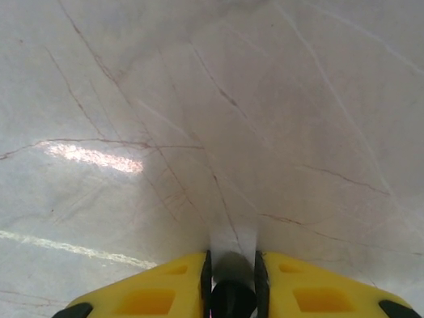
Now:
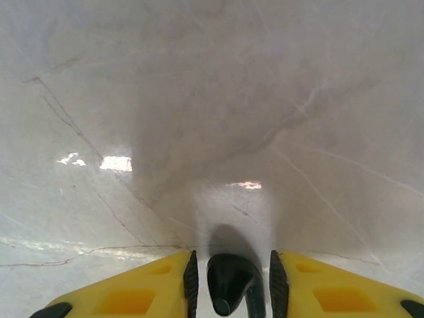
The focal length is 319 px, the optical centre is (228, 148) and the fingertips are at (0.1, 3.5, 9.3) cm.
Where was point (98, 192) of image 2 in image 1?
[50, 53]
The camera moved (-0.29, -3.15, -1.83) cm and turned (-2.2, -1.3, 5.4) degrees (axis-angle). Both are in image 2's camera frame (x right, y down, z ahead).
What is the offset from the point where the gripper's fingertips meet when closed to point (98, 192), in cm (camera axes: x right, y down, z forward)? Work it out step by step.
Match in image 1: (50, 53)
Lens distortion: small
Without the rotation = (50, 53) rotated by (2.2, 1.3, -5.4) degrees = (49, 58)
Disparity in y = 58 - 192 = -134 px
Pixels from centre = 58 - 148 = -90 px
Depth = (focal length * move down - pixels from centre * move ahead) / disparity = (319 * (-3.15) - (-90) * (-1.83)) / (-134) = (-1004.85 - 164.7) / (-134) = -1169.55 / (-134) = 8.7 cm
Right of the camera = (x - centre x) * depth / focal length = (98 - 228) * 8.7 / 319 = -3.5 cm
Down from the camera = (y - centre y) * depth / focal length = (192 - 148) * 8.7 / 319 = 1.2 cm
Offset = (right, down, depth) - fingertips = (-3.5, 1.2, 8.7) - (0.1, 3.5, 9.3) = (-3.6, -2.3, -0.6) cm
Would closing now pinch that exact spot? no
